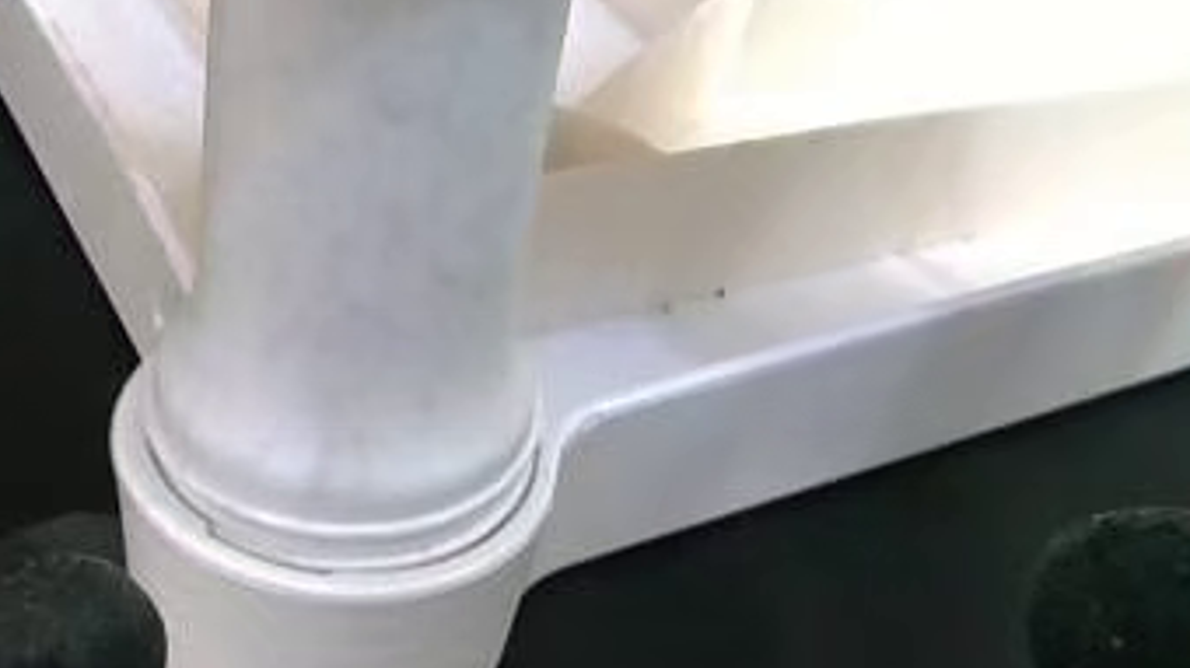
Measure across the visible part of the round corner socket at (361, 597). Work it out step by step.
True size: about 5.0 cm
Edges: (128, 542), (506, 632)
Size in the image = sqrt((506 - 128)^2 + (632 - 542)^2) = 389 px
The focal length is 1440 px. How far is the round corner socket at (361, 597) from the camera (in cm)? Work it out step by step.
Depth = focal length * true size / size in the image = 1440 * 5.0 / 389 = 18.5 cm
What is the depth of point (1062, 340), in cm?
25.4
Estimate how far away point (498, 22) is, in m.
0.135
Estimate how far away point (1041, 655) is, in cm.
10.2
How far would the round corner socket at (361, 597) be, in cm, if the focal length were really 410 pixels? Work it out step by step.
Depth = focal length * true size / size in the image = 410 * 5.0 / 389 = 5.3 cm
